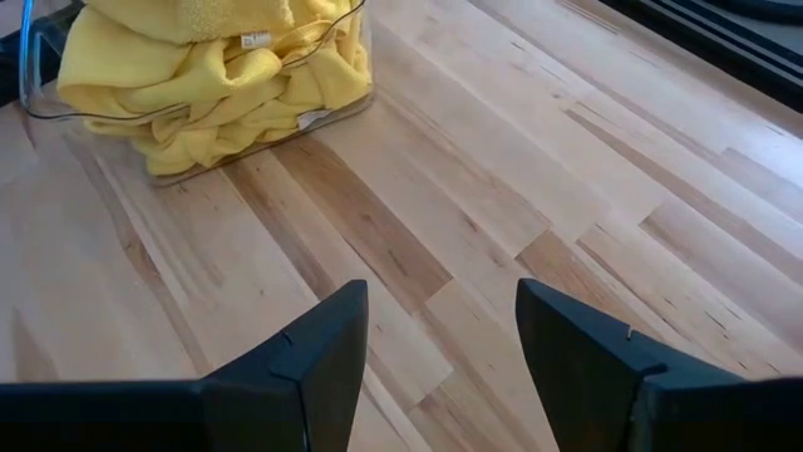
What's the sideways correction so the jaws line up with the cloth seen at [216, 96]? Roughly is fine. left by 15cm
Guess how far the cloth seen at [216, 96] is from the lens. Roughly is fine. ~29cm
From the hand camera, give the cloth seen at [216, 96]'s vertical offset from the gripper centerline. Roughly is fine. up by 4cm
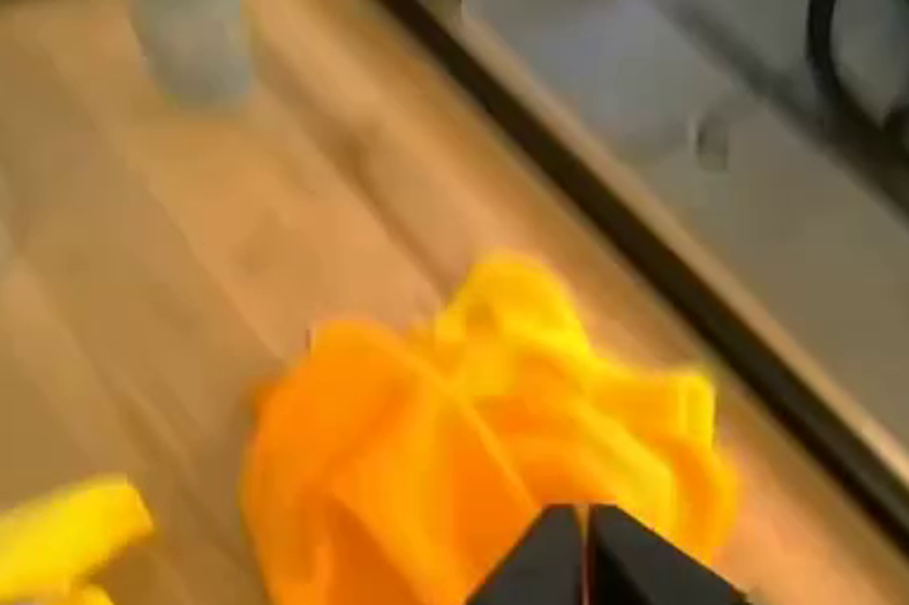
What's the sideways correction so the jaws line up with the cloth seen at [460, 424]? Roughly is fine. left by 3cm
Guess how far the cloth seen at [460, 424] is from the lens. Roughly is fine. ~30cm
